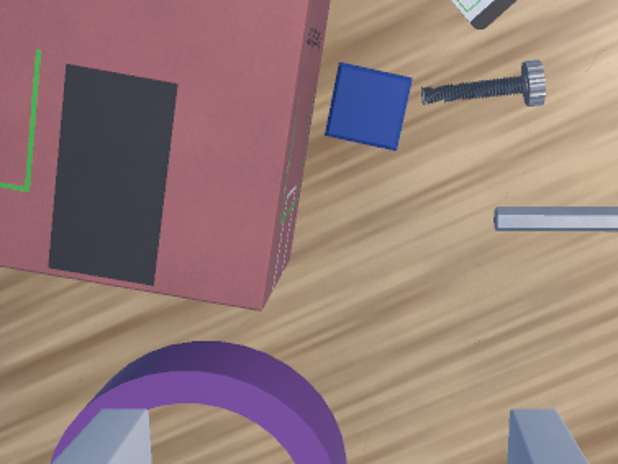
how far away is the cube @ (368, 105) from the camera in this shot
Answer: about 19.5 cm
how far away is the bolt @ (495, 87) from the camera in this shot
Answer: about 20.1 cm
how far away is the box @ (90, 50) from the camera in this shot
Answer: about 17.2 cm
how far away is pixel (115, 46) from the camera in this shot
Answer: about 17.1 cm
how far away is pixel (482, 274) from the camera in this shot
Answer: about 22.6 cm
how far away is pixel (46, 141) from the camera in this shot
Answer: about 17.9 cm
